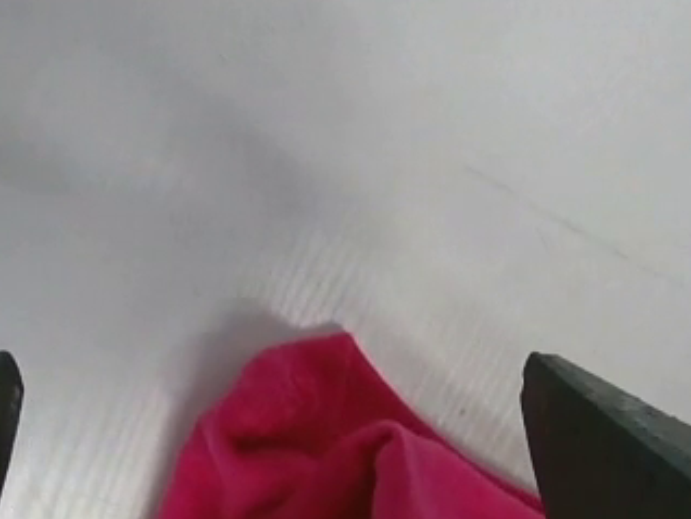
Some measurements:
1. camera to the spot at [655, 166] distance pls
9.1 in
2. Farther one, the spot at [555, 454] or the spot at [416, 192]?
the spot at [416, 192]
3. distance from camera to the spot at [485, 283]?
8.6 in
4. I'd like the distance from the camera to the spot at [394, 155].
7.9 in
